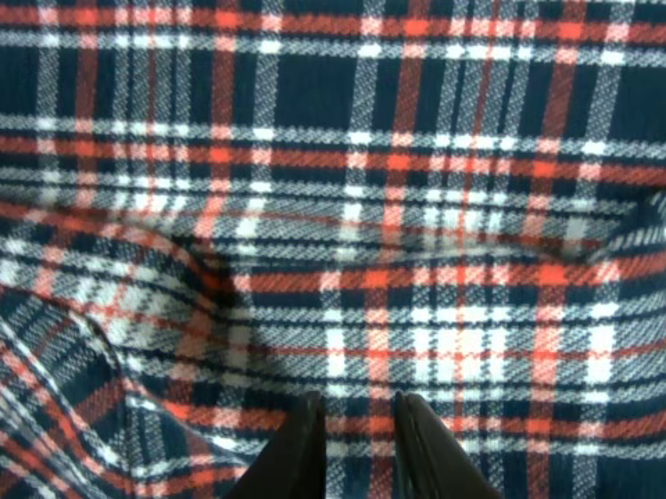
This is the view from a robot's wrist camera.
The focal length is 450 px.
(1) In this picture, how far from the camera is point 547,243?
Solution: 4.7in
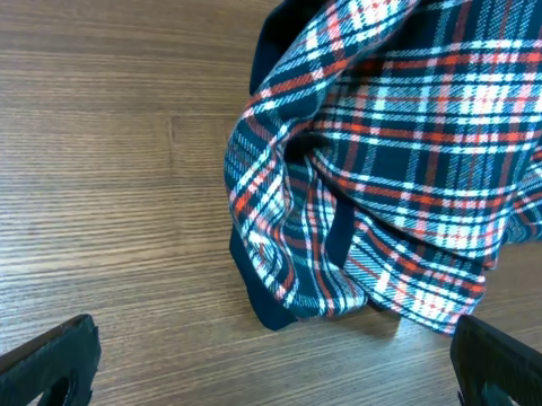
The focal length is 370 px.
(2) In this picture, how far from the camera is point 119,102?
Solution: 9.3in
